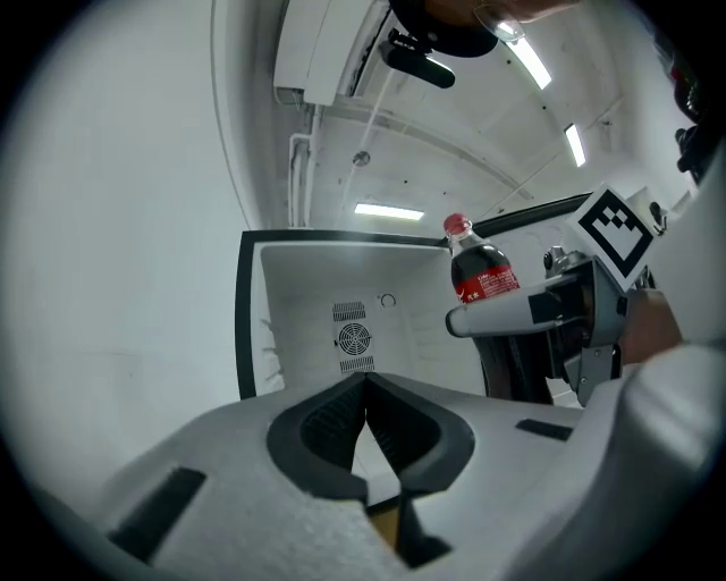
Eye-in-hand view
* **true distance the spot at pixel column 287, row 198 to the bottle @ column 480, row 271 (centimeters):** 334.3
